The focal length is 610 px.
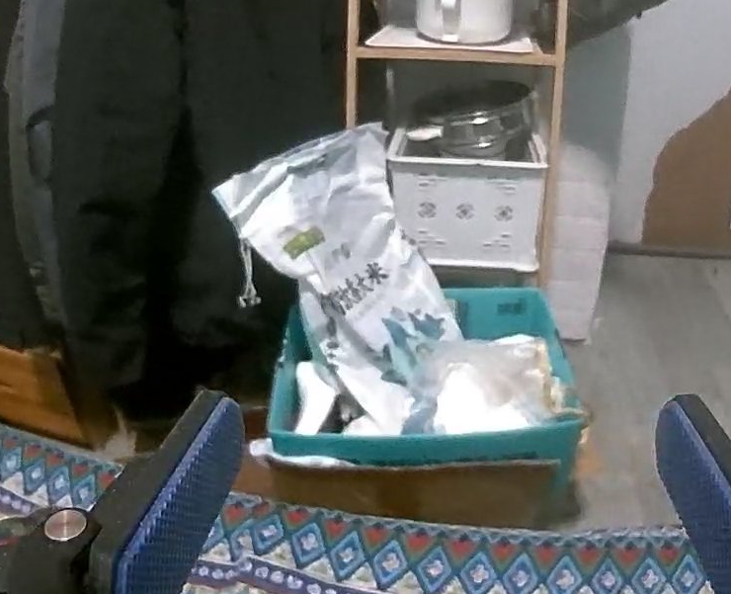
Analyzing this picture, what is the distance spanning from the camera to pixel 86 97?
24.77 inches

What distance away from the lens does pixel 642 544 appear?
0.461 meters

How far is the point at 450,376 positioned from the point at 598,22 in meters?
0.568

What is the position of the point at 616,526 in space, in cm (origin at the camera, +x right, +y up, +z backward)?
(41.0, -39.8, -91.8)

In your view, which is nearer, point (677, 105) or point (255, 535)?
point (255, 535)

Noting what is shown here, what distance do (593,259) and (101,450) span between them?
3.574 ft

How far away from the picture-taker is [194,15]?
0.659 m

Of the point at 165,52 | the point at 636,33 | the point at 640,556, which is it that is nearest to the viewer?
the point at 640,556

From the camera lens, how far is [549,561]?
0.465m

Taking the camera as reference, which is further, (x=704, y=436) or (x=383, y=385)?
(x=383, y=385)

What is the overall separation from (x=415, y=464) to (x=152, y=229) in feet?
1.396

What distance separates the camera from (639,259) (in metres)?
1.687

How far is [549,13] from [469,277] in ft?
1.394

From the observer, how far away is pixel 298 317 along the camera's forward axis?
83.6 centimetres

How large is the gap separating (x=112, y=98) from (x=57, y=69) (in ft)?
0.287

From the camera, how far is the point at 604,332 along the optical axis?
54.83 inches

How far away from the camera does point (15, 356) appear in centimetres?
99.6

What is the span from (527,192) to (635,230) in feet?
3.433

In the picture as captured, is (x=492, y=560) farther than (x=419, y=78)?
No

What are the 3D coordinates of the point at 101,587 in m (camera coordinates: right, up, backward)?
(-0.037, -0.039, -0.070)

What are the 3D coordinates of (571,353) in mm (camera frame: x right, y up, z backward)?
(466, -134, -1335)

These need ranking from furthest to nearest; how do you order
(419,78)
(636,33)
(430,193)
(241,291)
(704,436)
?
(636,33) → (419,78) → (430,193) → (241,291) → (704,436)

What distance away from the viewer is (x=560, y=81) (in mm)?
763
